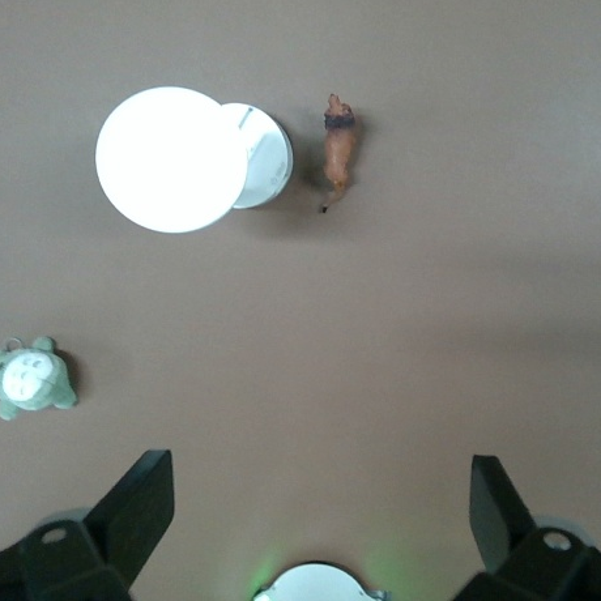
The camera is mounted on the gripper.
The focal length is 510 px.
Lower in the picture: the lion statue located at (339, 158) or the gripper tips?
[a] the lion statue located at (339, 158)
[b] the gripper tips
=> b
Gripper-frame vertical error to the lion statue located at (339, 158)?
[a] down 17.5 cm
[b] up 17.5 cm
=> b
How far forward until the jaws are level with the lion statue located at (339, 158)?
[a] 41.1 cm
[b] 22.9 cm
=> a
